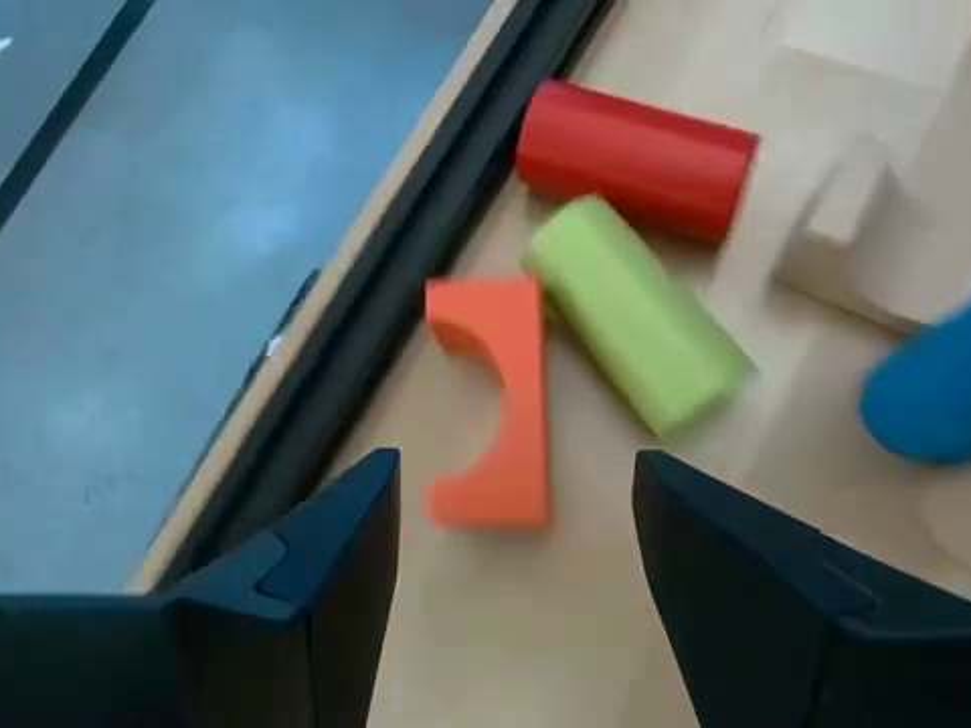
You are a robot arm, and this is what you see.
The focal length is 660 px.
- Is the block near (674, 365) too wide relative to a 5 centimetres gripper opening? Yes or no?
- no
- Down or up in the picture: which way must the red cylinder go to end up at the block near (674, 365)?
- down
